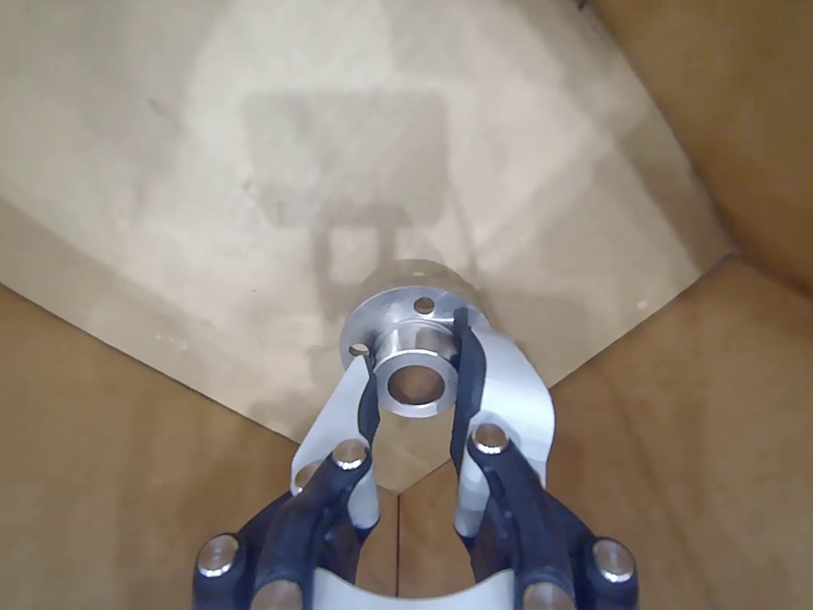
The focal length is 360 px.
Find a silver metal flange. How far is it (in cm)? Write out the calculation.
Pixel: (405, 326)
Endpoints: (346, 321), (453, 363)
Size in pixels = sqrt((453 - 346)^2 + (363 - 321)^2) = 115 px
Real size: about 4.2 cm
Distance = focal length * real size / size in pixels = 360 * 4.2 / 115 = 13.1 cm
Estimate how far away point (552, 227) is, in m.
0.136
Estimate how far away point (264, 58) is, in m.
0.104
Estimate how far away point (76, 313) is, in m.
0.153
